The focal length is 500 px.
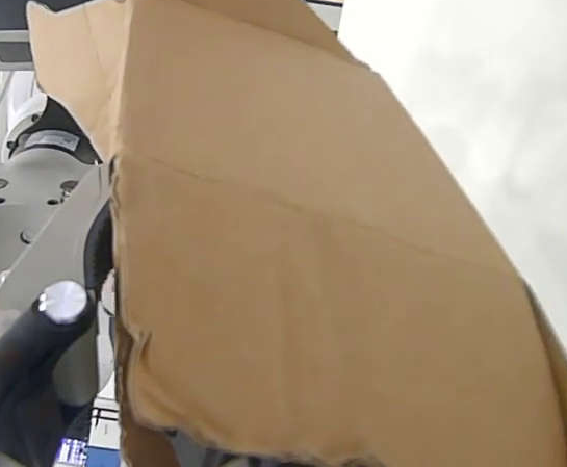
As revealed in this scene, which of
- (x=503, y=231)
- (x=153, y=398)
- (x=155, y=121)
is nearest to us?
(x=153, y=398)

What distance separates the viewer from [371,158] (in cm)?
9.1

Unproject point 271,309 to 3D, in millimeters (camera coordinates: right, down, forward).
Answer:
(-2, 10, 71)

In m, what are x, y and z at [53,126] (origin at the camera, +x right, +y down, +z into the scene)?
(-0.128, -0.060, 0.254)

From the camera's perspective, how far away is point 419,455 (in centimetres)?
7.0

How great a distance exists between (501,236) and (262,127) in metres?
0.30

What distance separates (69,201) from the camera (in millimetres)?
102

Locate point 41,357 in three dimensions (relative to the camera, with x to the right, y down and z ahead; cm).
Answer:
(-3.7, 2.0, 7.4)

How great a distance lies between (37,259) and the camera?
89 millimetres

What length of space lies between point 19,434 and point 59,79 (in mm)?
107

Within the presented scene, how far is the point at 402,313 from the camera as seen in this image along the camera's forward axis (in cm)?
7.9

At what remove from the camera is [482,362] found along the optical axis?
8.1 centimetres

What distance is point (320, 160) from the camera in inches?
3.41

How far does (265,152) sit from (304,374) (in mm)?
35

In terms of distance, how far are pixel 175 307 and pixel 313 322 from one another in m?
0.02

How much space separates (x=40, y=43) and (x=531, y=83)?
11.70 inches

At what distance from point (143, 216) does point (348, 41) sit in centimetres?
54.8

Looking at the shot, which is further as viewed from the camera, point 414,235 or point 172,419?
point 414,235

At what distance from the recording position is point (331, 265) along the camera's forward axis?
0.08 m

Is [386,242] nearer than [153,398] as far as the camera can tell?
No

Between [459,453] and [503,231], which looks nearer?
[459,453]

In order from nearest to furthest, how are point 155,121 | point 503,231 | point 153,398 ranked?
1. point 153,398
2. point 155,121
3. point 503,231

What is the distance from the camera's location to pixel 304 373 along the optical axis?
0.227 ft
